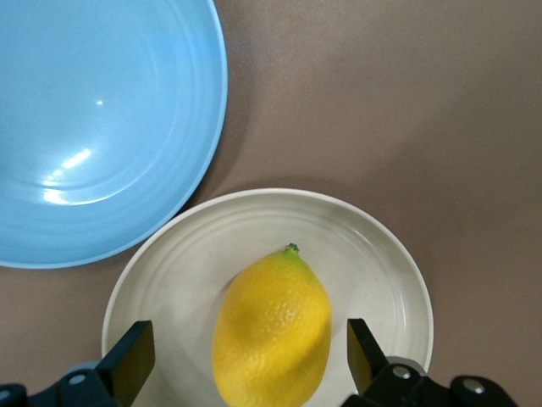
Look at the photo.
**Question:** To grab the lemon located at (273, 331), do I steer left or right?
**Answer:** right

